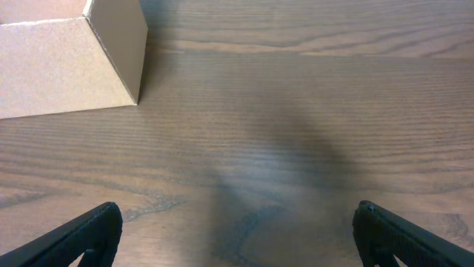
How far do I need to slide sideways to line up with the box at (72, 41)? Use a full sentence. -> Measured sideways from the fingers, the position of the box is 12.3 cm to the left.
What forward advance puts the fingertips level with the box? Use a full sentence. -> To be level with the box, the gripper must still advance 11.9 cm.
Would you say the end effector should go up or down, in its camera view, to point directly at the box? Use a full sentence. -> Judging by the wrist camera, the tool tip reaches alignment with the box by moving up.
